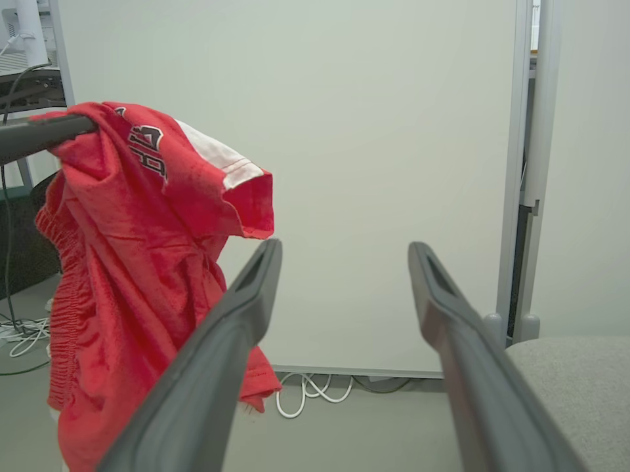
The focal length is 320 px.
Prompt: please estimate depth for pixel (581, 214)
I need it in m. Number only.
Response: 0.592

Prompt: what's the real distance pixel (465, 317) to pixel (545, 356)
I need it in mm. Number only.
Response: 442

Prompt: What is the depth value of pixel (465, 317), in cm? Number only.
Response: 7.3

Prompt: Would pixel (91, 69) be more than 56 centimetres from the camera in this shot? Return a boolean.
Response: true

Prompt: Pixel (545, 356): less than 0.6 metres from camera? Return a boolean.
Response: true

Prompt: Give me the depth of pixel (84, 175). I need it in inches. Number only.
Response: 7.0

